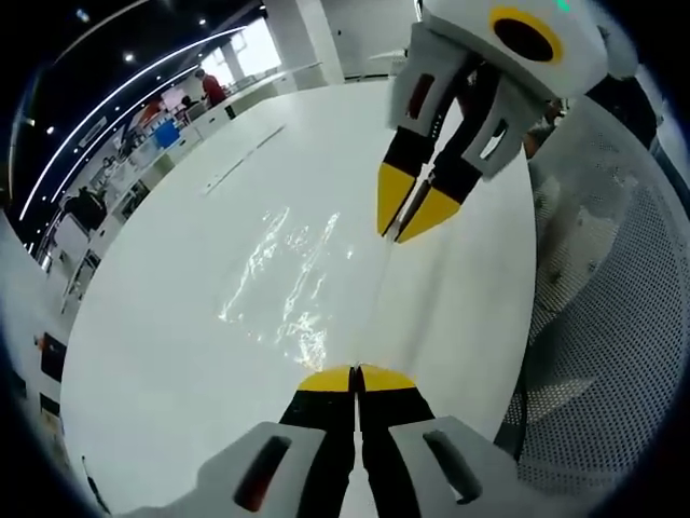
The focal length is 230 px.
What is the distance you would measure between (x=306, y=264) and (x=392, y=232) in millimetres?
122

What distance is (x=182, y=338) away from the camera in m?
0.225

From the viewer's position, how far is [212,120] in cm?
180.7

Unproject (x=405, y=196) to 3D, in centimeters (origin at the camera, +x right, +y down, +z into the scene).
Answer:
(3.3, -3.8, 13.2)

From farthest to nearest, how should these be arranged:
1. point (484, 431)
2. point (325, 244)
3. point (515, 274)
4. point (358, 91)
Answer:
point (358, 91) > point (325, 244) > point (515, 274) > point (484, 431)

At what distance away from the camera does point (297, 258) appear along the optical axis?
0.837 feet

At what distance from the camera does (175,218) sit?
419 millimetres

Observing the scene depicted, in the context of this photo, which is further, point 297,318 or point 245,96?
point 245,96

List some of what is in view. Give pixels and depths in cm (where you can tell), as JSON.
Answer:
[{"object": "perforated grey mesh chair", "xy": [605, 325]}, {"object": "thin strip", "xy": [243, 163], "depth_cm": 46.6}, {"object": "white table", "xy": [162, 325], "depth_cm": 24.5}, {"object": "clear plastic zip bag", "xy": [289, 283]}]

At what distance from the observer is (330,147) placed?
39.8 centimetres

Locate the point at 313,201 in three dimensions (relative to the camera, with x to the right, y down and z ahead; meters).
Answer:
(-0.052, -0.081, 0.308)

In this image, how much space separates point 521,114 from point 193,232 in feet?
1.555

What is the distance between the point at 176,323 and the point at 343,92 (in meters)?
0.850

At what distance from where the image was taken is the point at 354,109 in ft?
1.689

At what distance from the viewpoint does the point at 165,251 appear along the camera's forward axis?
35.0 cm

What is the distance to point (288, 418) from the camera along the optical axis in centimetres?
6.4

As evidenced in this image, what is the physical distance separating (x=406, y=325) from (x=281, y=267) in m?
0.151

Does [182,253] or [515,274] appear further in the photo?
[182,253]
